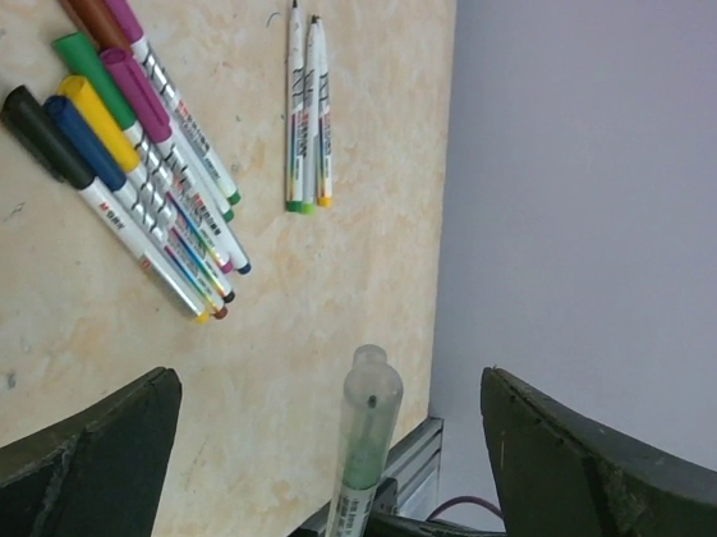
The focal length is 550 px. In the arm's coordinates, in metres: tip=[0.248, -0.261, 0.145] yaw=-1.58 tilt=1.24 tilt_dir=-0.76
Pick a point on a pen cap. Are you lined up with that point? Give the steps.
Pen cap: pixel (30, 120)
Going straight down, the gripper lands at: (14, 340)
Offset right in the picture ≈ 0.001 m
Offset up in the picture ≈ 0.080 m
Picture right, in the arm's axes = (cos(yaw), sin(yaw)) = (cos(-1.58), sin(-1.58)) = (-0.009, -1.000)
Picture up, in the arm's axes = (-sin(yaw), cos(yaw)) = (1.000, -0.009)
Move = offset right * picture right + offset up * picture up = 0.001 * (-0.009, -1.000) + 0.080 * (1.000, -0.009) = (0.080, -0.002) m
New position = tip + move = (0.248, -0.261) + (0.080, -0.002) = (0.328, -0.263) m
Distance to move = sqrt(0.080^2 + (-0.002)^2) = 0.080 m
Lined up (within 0.02 m)? 0.080 >= 0.02, so no
